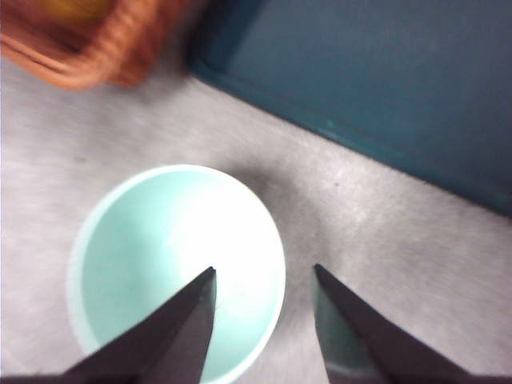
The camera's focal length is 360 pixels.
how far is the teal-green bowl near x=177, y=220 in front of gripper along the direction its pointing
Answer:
Still 113 millimetres.
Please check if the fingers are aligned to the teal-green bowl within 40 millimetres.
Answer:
no
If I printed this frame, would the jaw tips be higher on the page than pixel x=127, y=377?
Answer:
Yes.
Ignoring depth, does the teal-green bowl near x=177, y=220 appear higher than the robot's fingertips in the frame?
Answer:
Yes.
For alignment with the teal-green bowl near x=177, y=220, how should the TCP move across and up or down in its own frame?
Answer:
Go 58 millimetres left and 33 millimetres down.
